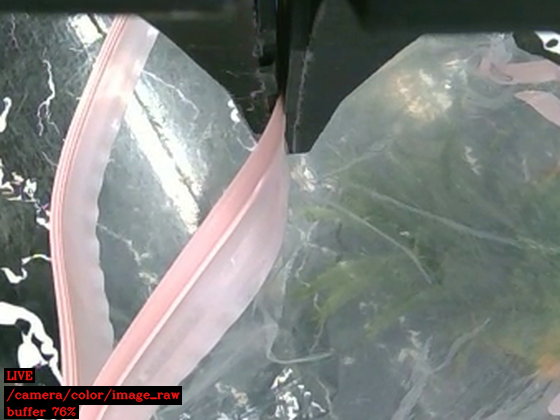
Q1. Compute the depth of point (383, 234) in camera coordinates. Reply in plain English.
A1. From the lens, point (383, 234) is about 34.0 centimetres away.

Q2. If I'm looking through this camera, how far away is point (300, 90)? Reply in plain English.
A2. The z-distance from the camera to point (300, 90) is 10.7 centimetres.

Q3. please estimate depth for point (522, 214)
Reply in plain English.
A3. In this image, the depth of point (522, 214) is roughly 34.2 centimetres.

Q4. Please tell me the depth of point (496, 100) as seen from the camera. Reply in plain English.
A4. Point (496, 100) appears at a camera distance of 34.9 centimetres.

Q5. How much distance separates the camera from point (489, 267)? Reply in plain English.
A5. From the viewpoint of this photo, point (489, 267) is 34.0 centimetres away.

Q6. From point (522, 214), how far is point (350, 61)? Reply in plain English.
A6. The distance of point (522, 214) from point (350, 61) is about 27.5 centimetres.

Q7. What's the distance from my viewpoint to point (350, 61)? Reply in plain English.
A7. Measured from the camera, point (350, 61) is 9.4 centimetres away.

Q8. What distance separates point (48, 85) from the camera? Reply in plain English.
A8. Along the camera's viewing axis, point (48, 85) is 35.8 centimetres out.

